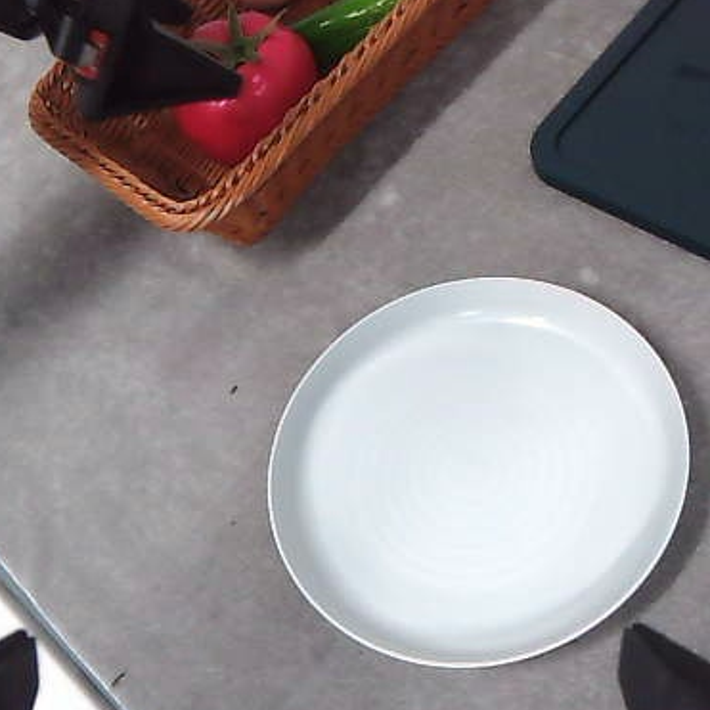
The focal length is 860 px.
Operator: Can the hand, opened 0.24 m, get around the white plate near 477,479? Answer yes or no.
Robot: Yes.
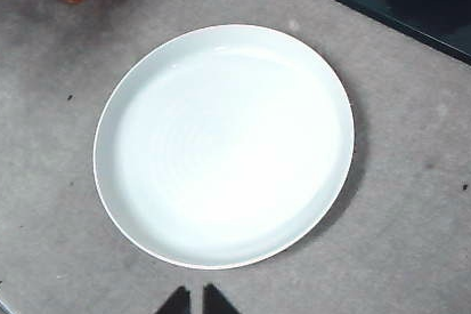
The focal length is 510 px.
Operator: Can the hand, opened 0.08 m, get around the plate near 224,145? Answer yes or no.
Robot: No.
